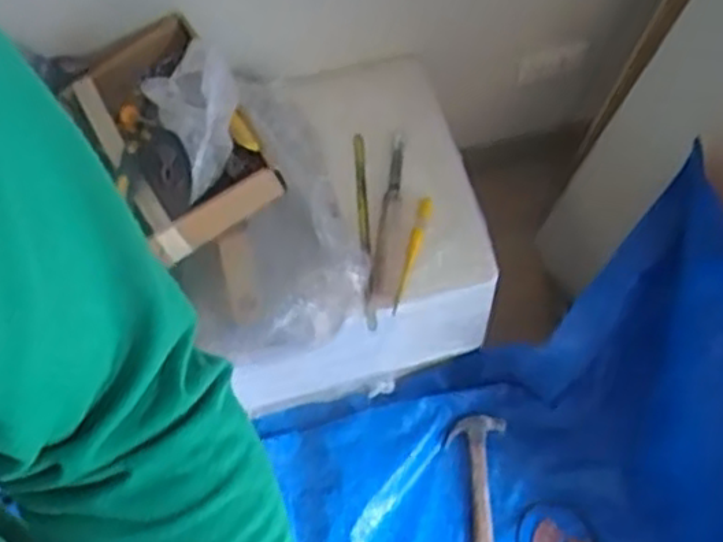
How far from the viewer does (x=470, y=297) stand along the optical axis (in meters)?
1.24

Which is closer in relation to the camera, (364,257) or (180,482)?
(180,482)

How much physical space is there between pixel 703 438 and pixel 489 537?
374mm

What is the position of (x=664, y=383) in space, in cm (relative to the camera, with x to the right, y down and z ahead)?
(47.9, 17.8, 136.9)

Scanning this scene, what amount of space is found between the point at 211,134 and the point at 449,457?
0.75 meters

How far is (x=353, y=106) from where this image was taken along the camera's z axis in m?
1.32

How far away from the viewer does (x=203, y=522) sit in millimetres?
362

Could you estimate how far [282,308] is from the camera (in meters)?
1.09

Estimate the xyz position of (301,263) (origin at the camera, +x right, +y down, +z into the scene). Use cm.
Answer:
(-7.6, -1.0, 113.4)

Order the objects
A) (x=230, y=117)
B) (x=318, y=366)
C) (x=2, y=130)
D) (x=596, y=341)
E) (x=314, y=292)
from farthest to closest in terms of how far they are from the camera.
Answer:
(x=596, y=341), (x=318, y=366), (x=314, y=292), (x=230, y=117), (x=2, y=130)

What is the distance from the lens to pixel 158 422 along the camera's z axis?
36.1 centimetres

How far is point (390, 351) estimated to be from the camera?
1.33m

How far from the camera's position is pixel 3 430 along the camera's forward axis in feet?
0.98

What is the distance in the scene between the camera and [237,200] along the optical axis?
1.07 m

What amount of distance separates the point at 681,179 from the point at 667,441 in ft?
1.52

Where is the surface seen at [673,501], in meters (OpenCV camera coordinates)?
(0.506, 0.375, 1.406)

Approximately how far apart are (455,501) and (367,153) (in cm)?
60.1

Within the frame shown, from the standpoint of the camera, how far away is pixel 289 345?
1098 mm

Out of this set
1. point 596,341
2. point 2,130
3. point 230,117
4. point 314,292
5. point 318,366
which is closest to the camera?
point 2,130

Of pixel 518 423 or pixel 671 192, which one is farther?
pixel 518 423

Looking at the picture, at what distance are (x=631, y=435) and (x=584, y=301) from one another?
0.27 meters

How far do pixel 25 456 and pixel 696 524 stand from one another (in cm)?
128.7

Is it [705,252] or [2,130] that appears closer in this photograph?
[2,130]
